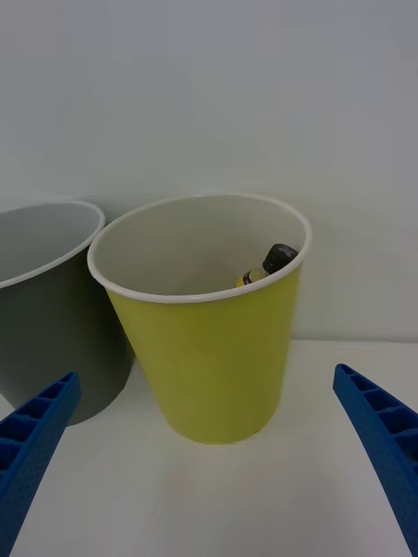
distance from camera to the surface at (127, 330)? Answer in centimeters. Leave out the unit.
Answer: 31.1
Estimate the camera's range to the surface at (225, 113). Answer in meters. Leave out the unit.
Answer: 0.358
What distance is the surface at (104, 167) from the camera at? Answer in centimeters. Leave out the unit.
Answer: 40.8
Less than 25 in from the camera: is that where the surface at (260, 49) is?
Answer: Yes.
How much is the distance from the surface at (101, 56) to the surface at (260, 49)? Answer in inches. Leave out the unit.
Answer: 6.4
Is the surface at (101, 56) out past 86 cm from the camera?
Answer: No.
